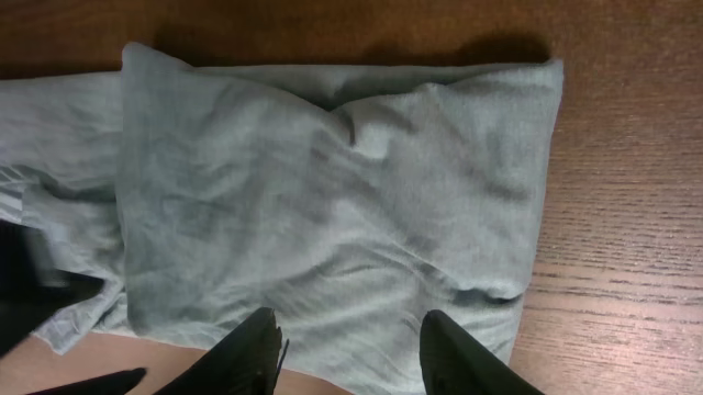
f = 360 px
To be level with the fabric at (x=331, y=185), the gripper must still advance 8.8 cm.
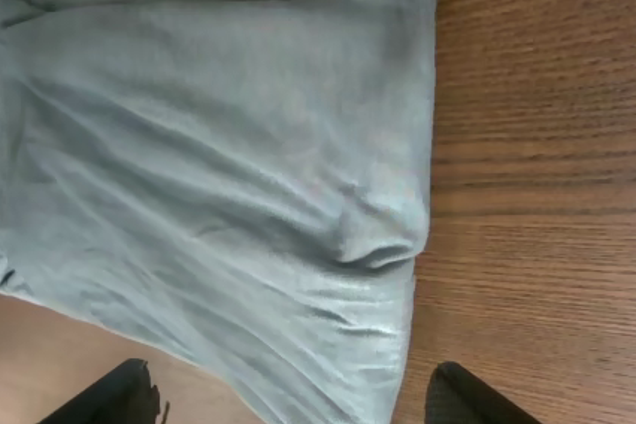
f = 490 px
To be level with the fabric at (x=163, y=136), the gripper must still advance 14.1 cm.
